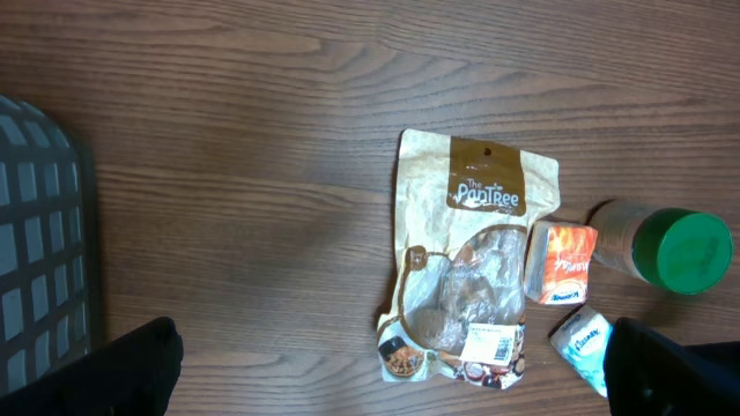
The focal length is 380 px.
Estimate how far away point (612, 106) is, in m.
0.353
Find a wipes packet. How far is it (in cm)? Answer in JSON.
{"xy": [579, 340], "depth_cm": 35.6}
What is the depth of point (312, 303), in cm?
34.6
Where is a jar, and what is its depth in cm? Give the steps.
Position in the image: (666, 244)
Edge pixels: (652, 283), (666, 208)
Size in pixels = √((666 − 652)² + (283 − 208)²) = 76 px
True size ≈ 6.2 cm
Depth = focal length × true size ÷ size in pixels = 380 × 6.2 ÷ 76 = 31.0 cm
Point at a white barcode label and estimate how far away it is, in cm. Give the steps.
Position in the image: (489, 342)
Edge pixels: (485, 363), (490, 325)
Size in pixels = √((490 − 485)² + (363 − 325)²) = 38 px
True size ≈ 3.5 cm
Depth = focal length × true size ÷ size in pixels = 380 × 3.5 ÷ 38 = 35.0 cm
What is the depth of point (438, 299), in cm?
33.5
